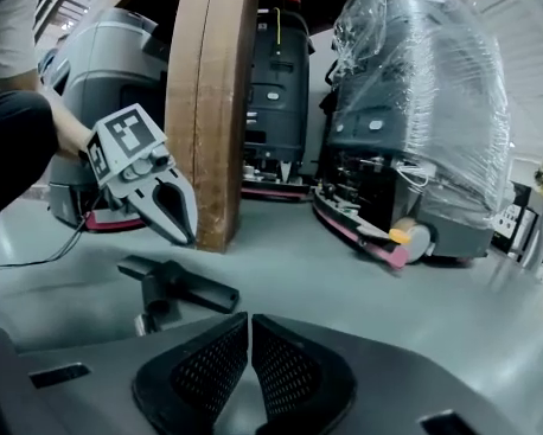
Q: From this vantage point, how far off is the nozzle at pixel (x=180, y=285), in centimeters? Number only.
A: 26.4
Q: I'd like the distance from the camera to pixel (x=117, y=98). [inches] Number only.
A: 12.9
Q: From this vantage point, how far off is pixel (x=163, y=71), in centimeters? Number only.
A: 42.5
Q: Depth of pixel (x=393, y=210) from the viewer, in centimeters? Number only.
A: 53.8
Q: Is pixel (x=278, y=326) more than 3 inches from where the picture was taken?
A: Yes
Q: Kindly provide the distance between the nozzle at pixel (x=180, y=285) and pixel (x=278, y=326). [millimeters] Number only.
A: 237
